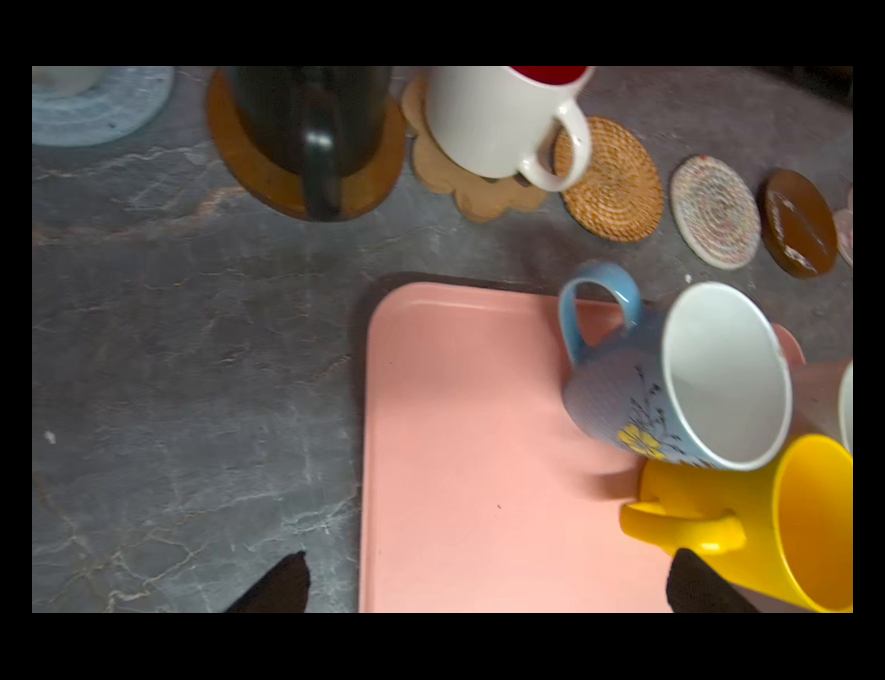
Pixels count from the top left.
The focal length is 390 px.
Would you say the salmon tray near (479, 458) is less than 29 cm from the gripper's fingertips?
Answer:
yes
